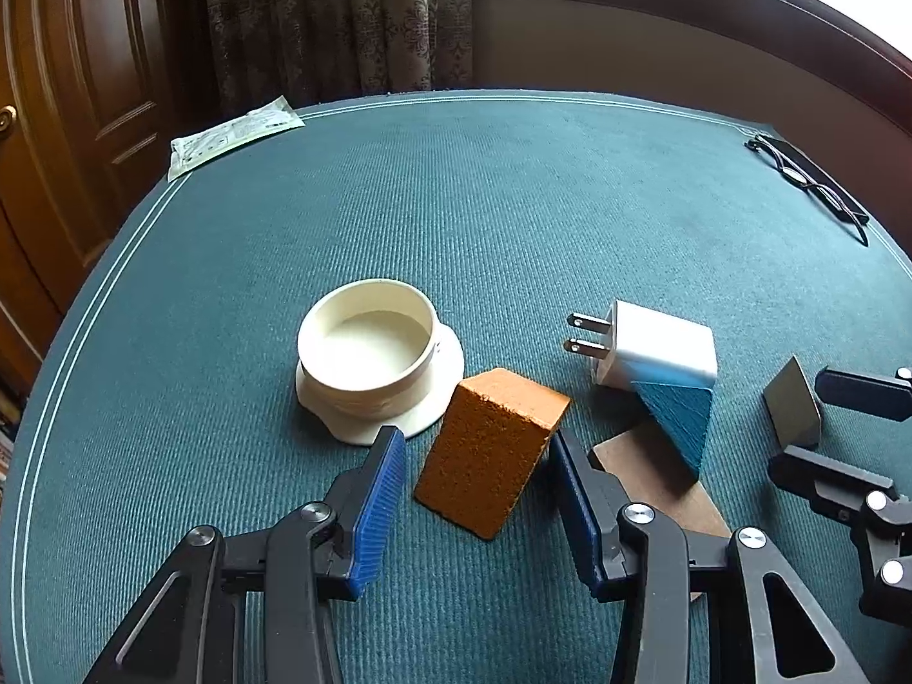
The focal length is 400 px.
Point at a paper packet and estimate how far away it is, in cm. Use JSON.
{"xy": [236, 135], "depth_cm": 30.5}
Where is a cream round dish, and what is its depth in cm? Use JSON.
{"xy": [371, 358], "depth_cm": 13.9}
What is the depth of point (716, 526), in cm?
9.5
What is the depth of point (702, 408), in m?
0.103
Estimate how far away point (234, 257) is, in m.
0.195
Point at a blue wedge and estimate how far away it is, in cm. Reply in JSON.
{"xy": [677, 422], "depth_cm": 10.6}
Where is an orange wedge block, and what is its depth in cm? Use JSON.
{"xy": [492, 449], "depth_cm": 10.7}
